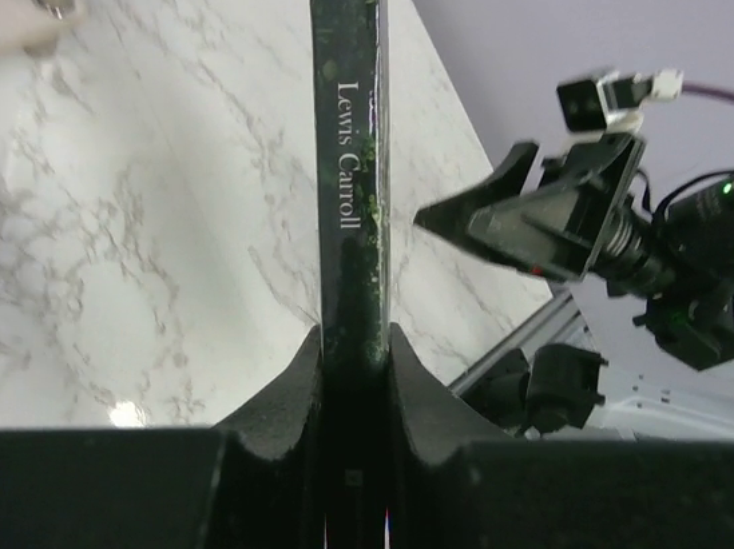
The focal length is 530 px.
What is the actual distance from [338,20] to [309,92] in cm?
56.3

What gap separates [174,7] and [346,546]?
0.598 meters

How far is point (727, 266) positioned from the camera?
0.366 metres

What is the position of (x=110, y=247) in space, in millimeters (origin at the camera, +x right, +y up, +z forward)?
(-215, 22, 435)

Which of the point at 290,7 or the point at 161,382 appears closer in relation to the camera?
the point at 161,382

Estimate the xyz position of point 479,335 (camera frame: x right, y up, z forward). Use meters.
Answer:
(0.151, -0.082, 0.707)

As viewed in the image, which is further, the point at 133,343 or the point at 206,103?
the point at 206,103

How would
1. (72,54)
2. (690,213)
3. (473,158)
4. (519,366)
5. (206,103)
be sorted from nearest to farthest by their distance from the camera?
(690,213) < (72,54) < (206,103) < (519,366) < (473,158)

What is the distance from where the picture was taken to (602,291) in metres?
0.858

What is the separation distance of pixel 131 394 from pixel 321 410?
382mm

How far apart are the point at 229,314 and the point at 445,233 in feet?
0.732

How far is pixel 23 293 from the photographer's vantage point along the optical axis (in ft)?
1.265

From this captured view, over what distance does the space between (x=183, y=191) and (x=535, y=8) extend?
0.596 metres

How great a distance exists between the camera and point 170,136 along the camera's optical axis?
49.9 centimetres

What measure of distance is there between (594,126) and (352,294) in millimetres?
346

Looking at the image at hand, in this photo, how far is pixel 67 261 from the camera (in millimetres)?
411

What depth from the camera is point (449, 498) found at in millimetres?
32

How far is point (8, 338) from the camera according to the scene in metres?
0.372

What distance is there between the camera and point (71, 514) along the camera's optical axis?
3.1 centimetres

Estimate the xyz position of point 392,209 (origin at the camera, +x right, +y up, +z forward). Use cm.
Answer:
(3.2, 8.4, 67.0)

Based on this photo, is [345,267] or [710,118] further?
[710,118]

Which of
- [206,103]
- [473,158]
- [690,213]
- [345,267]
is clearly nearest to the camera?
[345,267]

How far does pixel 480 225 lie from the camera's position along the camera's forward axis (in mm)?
308
